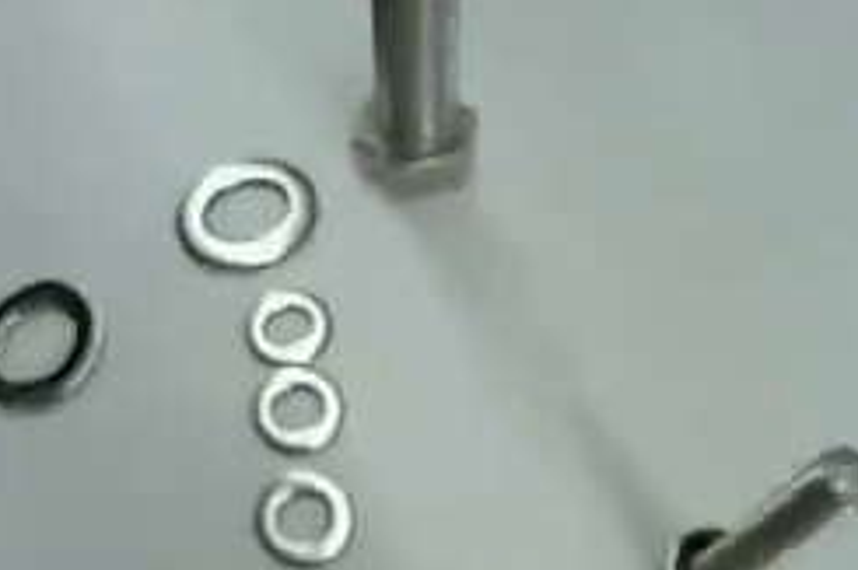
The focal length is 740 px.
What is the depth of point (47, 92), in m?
0.221
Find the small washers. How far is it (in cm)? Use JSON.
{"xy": [299, 414], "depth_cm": 15.8}
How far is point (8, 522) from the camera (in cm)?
15.1
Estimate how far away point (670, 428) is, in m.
0.149
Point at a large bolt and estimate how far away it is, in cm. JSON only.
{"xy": [411, 50], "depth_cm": 15.0}
